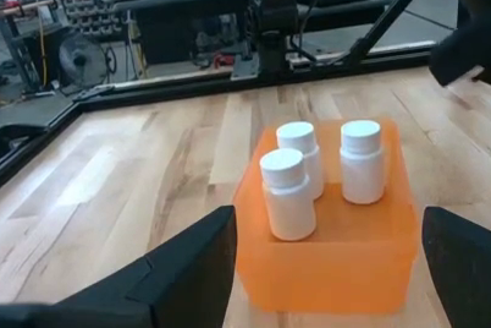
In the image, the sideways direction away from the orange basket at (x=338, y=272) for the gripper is left.
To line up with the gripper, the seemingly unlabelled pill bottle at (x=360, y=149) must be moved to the left in this image.
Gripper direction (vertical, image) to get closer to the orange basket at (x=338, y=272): down.
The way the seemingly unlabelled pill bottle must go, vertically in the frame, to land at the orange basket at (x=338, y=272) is down.
